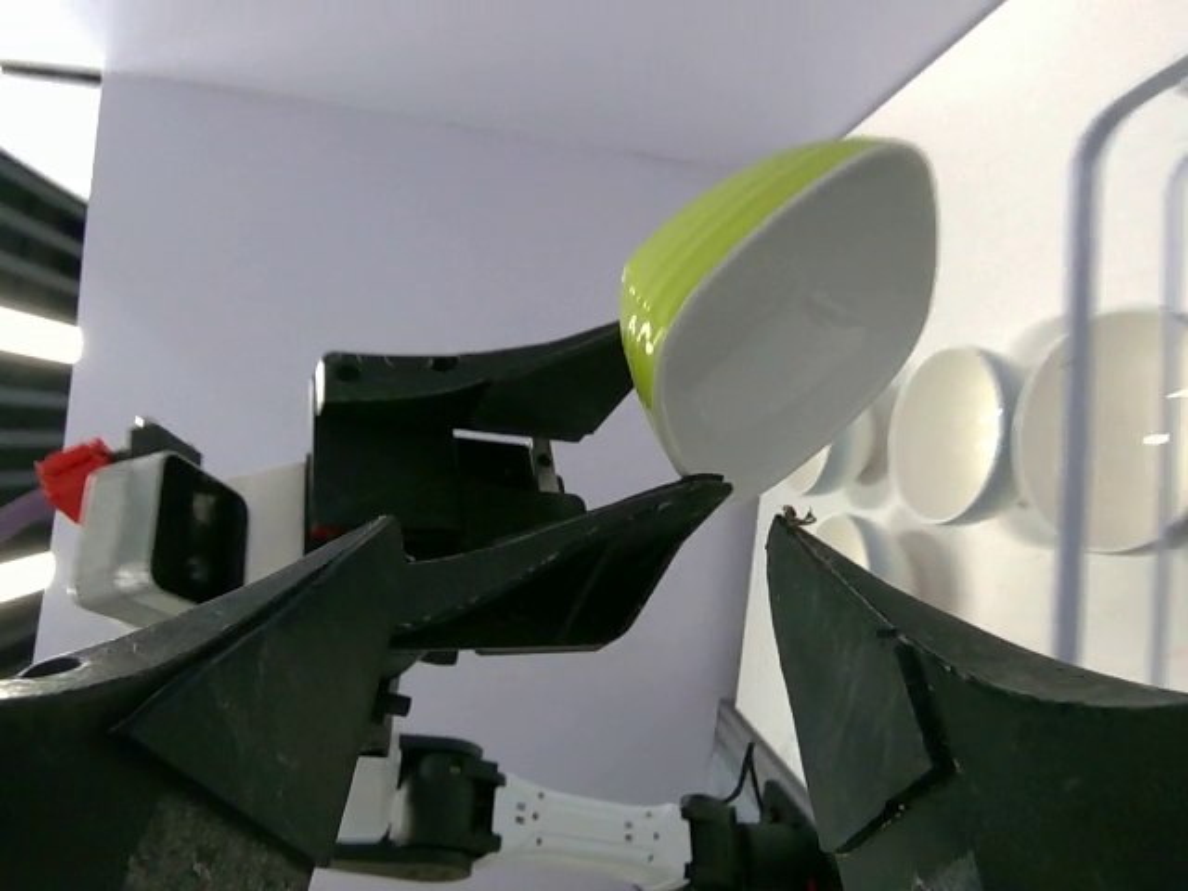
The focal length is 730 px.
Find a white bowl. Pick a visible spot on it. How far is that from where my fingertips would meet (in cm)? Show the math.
Where the fingertips would meet: pixel (582, 532), depth ≈ 14.9 cm
White bowl: pixel (947, 435), depth ≈ 50.9 cm
Forward = object depth − fingertip depth = 50.9 − 14.9 = 36.0 cm
Right of the fingertips ≈ 24.3 cm
Down from the fingertips ≈ -2.3 cm
Distance = √(forward² + right² + down²) = √(36.0² + 24.3² + (-2.3)²) = 43.5 cm
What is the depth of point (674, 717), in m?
0.988
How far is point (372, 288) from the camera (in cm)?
91.3
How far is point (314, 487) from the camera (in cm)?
23.4
